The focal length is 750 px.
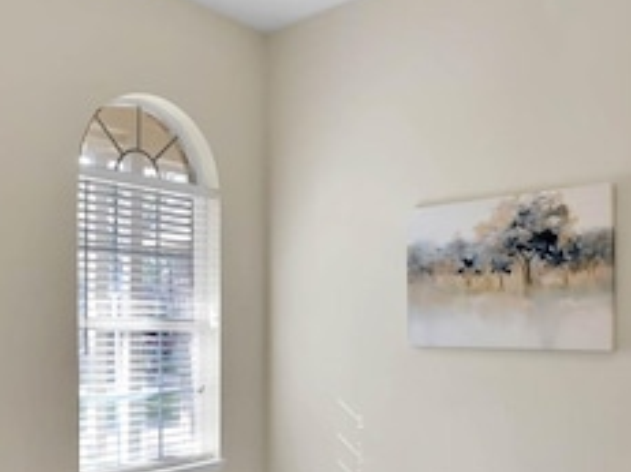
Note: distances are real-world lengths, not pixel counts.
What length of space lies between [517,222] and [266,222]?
1500 mm

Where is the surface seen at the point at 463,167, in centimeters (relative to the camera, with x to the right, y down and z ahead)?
(65, -29, 350)

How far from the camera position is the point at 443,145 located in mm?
3577

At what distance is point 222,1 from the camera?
13.0ft

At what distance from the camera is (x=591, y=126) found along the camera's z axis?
3.15 metres

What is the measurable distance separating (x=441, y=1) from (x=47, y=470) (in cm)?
275

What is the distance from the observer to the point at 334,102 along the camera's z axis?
402cm

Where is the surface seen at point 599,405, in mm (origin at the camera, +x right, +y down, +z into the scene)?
(1108, 682, 2991)

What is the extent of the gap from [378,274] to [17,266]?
1702 mm

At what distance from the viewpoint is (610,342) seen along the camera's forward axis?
9.74 ft

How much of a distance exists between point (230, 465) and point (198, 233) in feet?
4.16

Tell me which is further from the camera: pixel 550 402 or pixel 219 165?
pixel 219 165

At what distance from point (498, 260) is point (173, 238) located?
163 cm

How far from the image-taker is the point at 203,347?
3951mm

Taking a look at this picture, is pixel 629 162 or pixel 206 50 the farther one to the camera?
pixel 206 50

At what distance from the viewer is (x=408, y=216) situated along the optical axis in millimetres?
3634

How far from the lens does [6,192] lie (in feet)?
9.86

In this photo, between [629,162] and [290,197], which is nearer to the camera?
[629,162]

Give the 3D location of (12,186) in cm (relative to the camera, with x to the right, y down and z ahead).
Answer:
(-126, -19, 302)

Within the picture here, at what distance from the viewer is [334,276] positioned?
154 inches

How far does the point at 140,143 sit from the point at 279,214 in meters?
0.88
